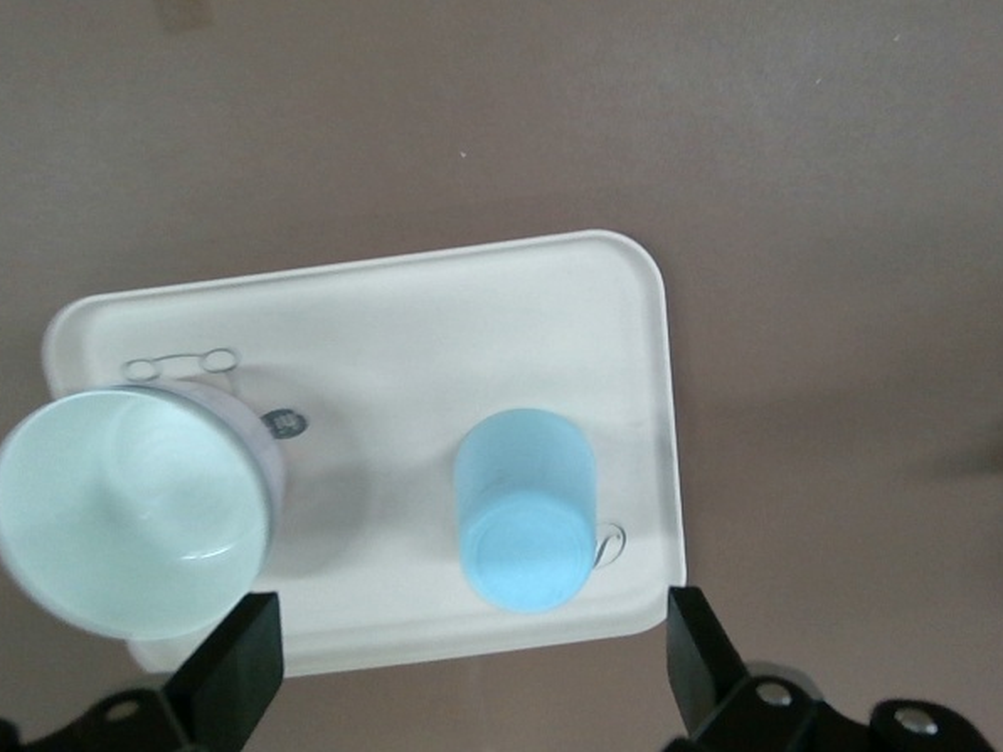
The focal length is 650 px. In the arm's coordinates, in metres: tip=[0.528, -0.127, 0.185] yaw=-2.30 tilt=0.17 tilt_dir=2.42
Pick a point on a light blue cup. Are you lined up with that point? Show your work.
Light blue cup: at (525, 465)
Where the gripper would land: (496, 389)
Gap right in the picture ≈ 0.014 m
Gap up in the picture ≈ -0.018 m
Picture right, in the arm's axes = (cos(yaw), sin(yaw)) = (cos(-2.30), sin(-2.30)) = (-0.666, -0.746)
Picture up, in the arm's axes = (-sin(yaw), cos(yaw)) = (0.746, -0.666)
Move = gap right · picture right + gap up · picture up = 0.014 · (-0.666, -0.746) + (-0.018) · (0.746, -0.666) = (-0.023, 0.002) m
Goal = tip + move = (0.528, -0.127) + (-0.023, 0.002) = (0.505, -0.125) m
Length of the move = √((-0.023)² + 0.002²) = 0.023 m
Lined up (within 0.02 m)? 0.023 ≥ 0.02, so no
